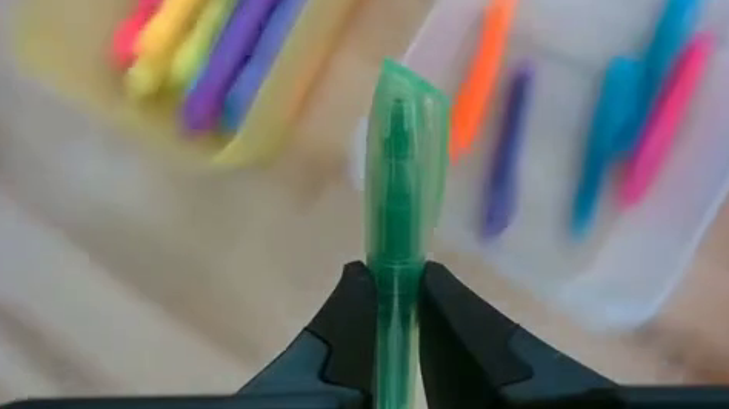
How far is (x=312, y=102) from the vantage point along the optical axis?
266mm

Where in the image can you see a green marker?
(397, 240)

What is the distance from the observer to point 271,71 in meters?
0.229

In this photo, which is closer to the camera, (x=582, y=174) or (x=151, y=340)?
(x=582, y=174)

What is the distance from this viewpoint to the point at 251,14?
240mm

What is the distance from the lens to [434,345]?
9.4cm

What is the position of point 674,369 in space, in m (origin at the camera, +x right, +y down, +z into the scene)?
(0.143, 0.076, 0.232)

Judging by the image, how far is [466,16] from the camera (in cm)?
25.6

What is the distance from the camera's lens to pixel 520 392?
0.060 metres

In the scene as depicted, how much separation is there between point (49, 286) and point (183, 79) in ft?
0.468

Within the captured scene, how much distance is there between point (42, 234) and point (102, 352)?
0.253 ft

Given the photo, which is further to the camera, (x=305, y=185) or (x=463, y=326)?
(x=305, y=185)

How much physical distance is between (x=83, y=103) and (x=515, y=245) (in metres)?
0.252

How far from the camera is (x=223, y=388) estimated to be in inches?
10.36

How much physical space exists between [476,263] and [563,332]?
52 mm

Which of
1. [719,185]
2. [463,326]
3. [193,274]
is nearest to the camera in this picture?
[463,326]

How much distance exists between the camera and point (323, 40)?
0.254m

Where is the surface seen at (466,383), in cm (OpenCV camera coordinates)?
(1.6, 2.7, 7.7)
